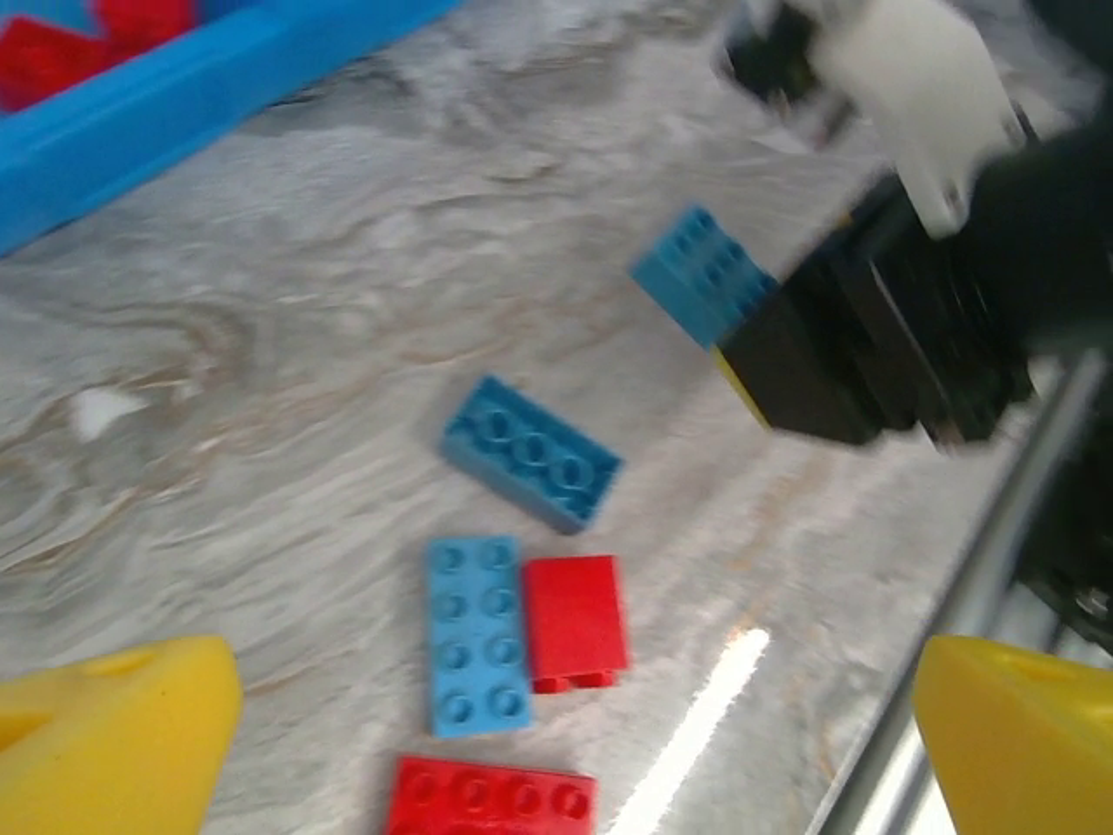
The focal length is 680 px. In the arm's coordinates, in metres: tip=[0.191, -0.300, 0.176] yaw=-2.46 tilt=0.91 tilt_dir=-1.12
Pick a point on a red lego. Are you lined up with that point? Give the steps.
Red lego: pixel (574, 607)
Spot straight below the gripper: (454, 708)
Gap right in the image ≈ 0.037 m
Gap up in the image ≈ 0.031 m
Image right, in the arm's axes = (cos(yaw), sin(yaw)) = (cos(-2.46), sin(-2.46)) = (-0.777, -0.630)
Image up, in the arm's axes = (-sin(yaw), cos(yaw)) = (0.630, -0.777)
Move = gap right * image right + gap up * image up = 0.037 * (-0.777, -0.630) + 0.031 * (0.630, -0.777) = (-0.009, -0.047) m
New position = tip + move = (0.191, -0.300) + (-0.009, -0.047) = (0.182, -0.347) m
Distance to move = sqrt((-0.009)^2 + (-0.047)^2) = 0.048 m
Lined up (within 0.02 m)? 0.048 >= 0.02, so no
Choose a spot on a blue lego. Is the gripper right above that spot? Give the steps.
Blue lego: pixel (505, 439)
Spot straight below the gripper: (454, 708)
Gap right in the image ≈ 0.012 m
Gap up in the image ≈ 0.092 m
Image right, in the arm's axes = (cos(yaw), sin(yaw)) = (cos(-2.46), sin(-2.46)) = (-0.777, -0.630)
Image up, in the arm's axes = (-sin(yaw), cos(yaw)) = (0.630, -0.777)
Move = gap right * image right + gap up * image up = 0.012 * (-0.777, -0.630) + 0.092 * (0.630, -0.777) = (0.049, -0.079) m
New position = tip + move = (0.191, -0.300) + (0.049, -0.079) = (0.240, -0.379) m
Distance to move = sqrt(0.049^2 + (-0.079)^2) = 0.093 m
Lined up (within 0.02 m)? 0.093 >= 0.02, so no
